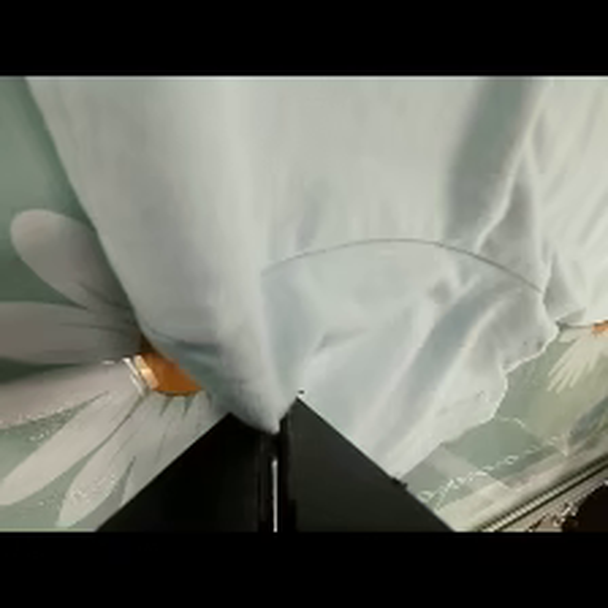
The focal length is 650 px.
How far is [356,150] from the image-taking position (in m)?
0.174

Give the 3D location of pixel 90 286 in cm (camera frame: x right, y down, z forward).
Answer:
(-4.2, -0.6, 14.1)

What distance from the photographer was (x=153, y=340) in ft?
0.537

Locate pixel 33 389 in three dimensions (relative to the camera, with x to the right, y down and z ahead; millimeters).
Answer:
(-56, 17, 146)

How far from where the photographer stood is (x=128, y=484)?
0.185 meters

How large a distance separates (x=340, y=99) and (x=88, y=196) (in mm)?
69

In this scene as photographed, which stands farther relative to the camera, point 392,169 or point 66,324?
point 392,169

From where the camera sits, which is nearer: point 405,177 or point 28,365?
point 28,365

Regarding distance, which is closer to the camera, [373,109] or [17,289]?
[17,289]

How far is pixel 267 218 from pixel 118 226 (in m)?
0.043

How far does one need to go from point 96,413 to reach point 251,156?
7.4cm

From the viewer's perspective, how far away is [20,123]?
0.114 meters

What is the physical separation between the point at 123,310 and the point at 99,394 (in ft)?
0.078

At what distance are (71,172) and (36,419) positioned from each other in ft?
0.198

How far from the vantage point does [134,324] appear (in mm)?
155

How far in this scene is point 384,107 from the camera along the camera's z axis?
0.172m

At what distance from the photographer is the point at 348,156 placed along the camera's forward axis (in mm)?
174

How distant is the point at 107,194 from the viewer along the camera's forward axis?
0.426 ft

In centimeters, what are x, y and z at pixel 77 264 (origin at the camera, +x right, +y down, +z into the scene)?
(-4.3, -1.0, 13.6)

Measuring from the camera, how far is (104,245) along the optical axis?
0.139m
